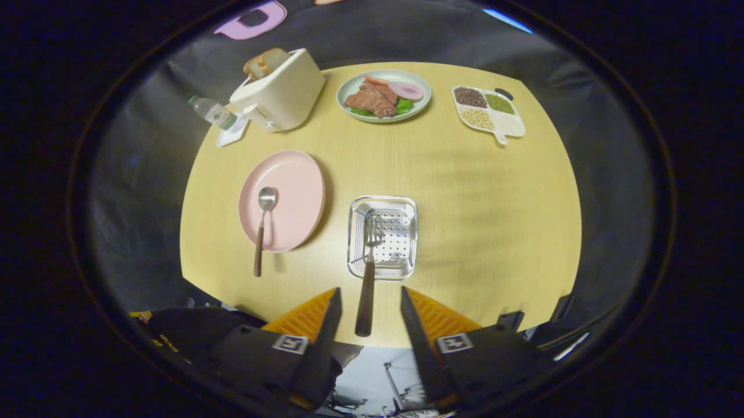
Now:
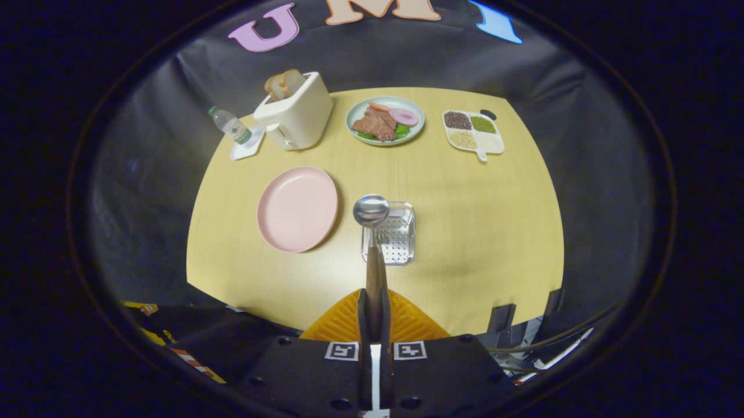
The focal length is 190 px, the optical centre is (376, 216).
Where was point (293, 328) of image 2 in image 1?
hidden
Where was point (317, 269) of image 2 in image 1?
[305, 268]
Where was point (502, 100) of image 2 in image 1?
[517, 82]
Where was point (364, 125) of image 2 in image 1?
[358, 99]
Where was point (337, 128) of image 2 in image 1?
[328, 105]
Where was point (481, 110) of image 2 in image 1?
[496, 89]
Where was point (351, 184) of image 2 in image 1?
[342, 169]
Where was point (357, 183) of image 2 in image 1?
[349, 167]
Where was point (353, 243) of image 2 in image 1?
[345, 238]
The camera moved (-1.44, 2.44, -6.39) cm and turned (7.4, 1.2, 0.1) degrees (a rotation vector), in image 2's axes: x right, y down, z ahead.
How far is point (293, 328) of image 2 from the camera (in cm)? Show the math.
Match in image 1: hidden, so can't triangulate
Depth by eye ≈ 32.8 cm
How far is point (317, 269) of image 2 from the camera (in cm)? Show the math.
Match in image 1: (305, 268)
Lens distortion: too large to triangulate
Depth by eye ≈ 36.4 cm
